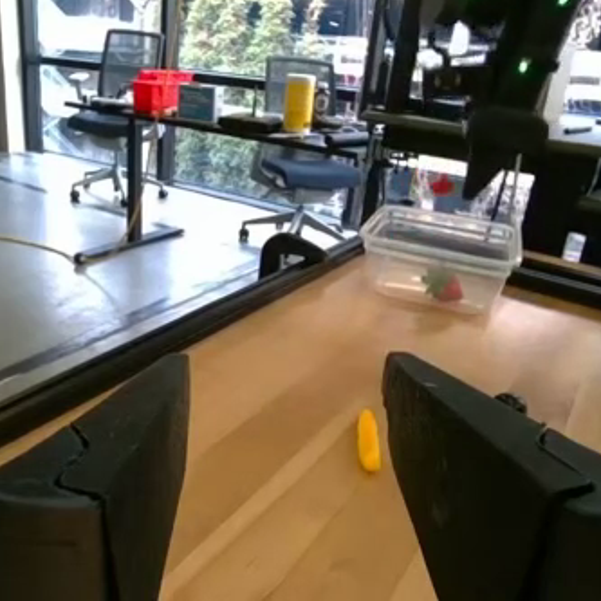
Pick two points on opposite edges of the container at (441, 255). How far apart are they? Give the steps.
Actual size ~ 14.5 cm
Opposite edges: (366, 245), (509, 273)
Size in pixels = sqrt((509 - 366)**2 + (273 - 245)**2) = 146 px
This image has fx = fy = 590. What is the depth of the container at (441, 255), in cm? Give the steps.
Distance = focal length * actual size / size in pixels = 590 * 14.5 / 146 = 58.6 cm
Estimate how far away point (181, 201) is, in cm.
413.6
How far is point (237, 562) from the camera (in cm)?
30.6
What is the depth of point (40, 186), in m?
4.185
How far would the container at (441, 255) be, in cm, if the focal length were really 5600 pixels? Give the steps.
Distance = focal length * actual size / size in pixels = 5600 * 14.5 / 146 = 556.2 cm
